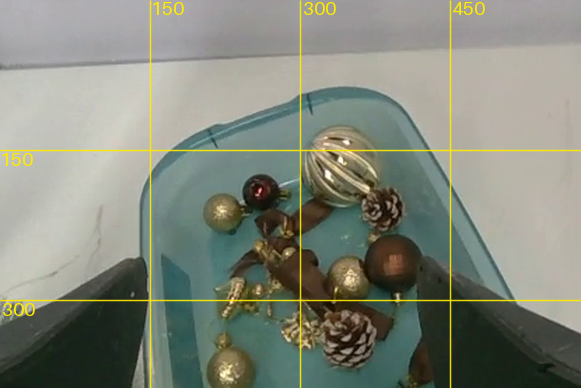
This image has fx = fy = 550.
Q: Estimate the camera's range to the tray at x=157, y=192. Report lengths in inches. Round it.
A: 20
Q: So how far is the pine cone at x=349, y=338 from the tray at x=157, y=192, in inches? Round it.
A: 9
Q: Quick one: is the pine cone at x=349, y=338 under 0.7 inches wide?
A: No
